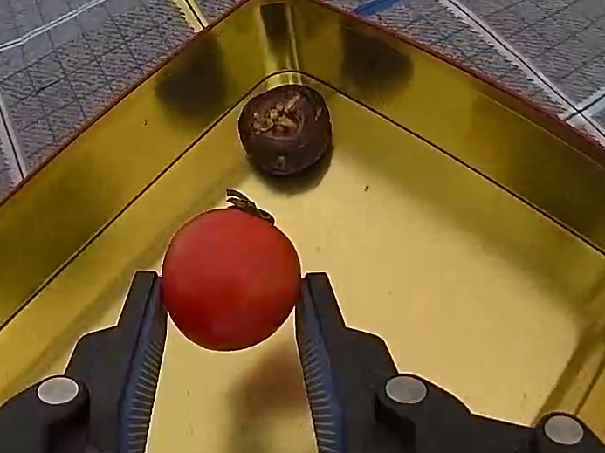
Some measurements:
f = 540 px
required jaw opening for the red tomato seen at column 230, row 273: 3 cm
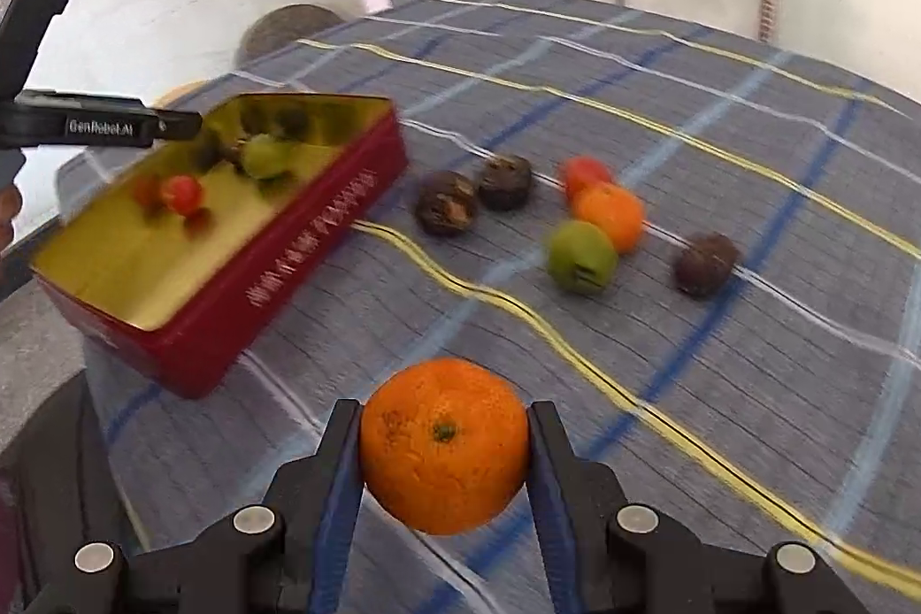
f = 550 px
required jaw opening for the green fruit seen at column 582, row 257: 4 cm
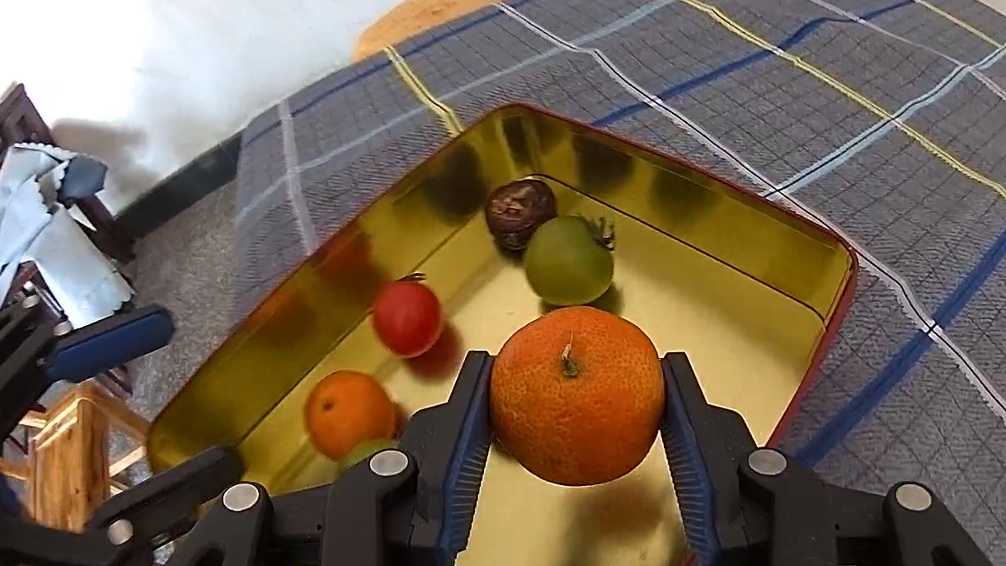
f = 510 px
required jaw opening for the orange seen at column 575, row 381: 4 cm
